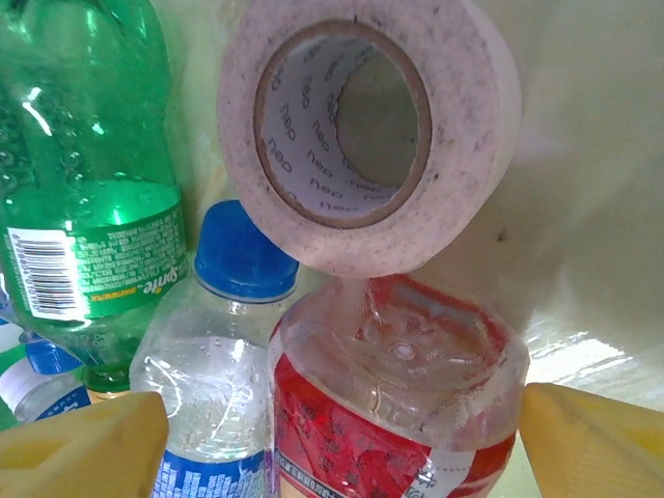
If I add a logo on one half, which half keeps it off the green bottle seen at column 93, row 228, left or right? Right.
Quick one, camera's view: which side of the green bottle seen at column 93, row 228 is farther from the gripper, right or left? Left.
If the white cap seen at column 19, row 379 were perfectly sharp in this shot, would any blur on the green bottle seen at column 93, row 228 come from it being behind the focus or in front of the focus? In front of the focus.
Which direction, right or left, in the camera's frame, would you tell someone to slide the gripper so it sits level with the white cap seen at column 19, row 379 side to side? Left.
